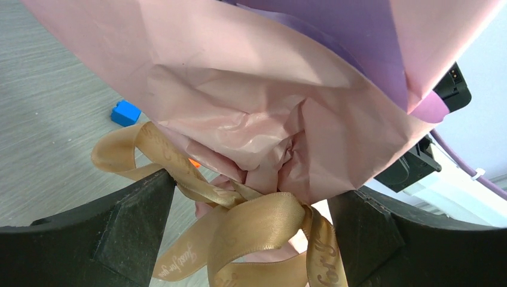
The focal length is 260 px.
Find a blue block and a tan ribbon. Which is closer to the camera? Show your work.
Blue block: at (125, 113), depth ≈ 47.3 cm
Tan ribbon: at (252, 222), depth ≈ 11.1 cm
Comparison: 11.1 < 47.3
Answer: tan ribbon
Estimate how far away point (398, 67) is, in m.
0.074
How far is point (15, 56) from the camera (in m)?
0.440
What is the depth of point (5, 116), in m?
0.386
